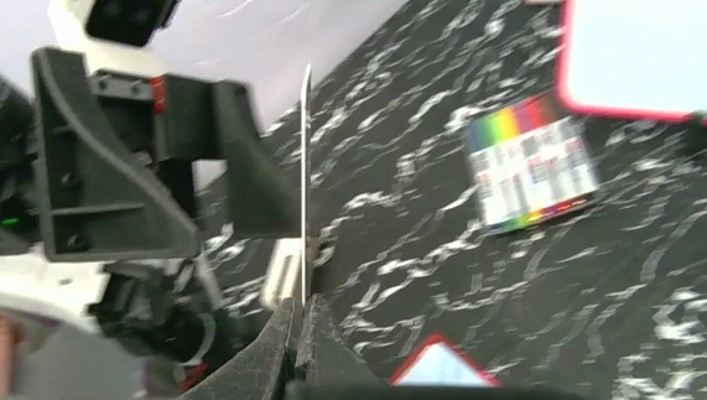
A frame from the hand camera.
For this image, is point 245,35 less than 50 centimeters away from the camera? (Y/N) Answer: N.
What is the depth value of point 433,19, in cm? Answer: Approx. 74.8 centimeters.
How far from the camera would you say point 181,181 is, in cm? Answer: Approx. 32.9 centimeters.
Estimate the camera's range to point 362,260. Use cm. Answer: Approx. 57.2 centimeters.
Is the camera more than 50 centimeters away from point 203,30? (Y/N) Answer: Y.
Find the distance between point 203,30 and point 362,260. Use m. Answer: Approx. 0.402 meters.
